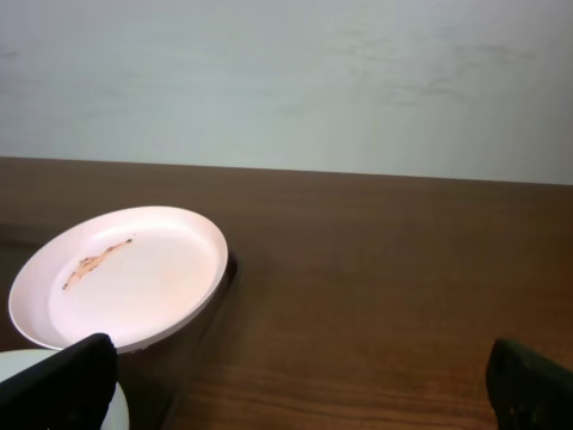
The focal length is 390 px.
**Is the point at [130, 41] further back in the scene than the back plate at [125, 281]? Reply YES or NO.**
YES

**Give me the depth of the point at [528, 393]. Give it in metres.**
Looks like 0.077 metres.

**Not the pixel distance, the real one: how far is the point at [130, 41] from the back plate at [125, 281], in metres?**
It comes to 0.381 metres.

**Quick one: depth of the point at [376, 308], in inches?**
Depth: 13.8 inches.

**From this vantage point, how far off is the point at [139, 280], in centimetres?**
I'd say 37.6 centimetres.

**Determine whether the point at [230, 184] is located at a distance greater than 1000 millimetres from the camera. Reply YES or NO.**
NO

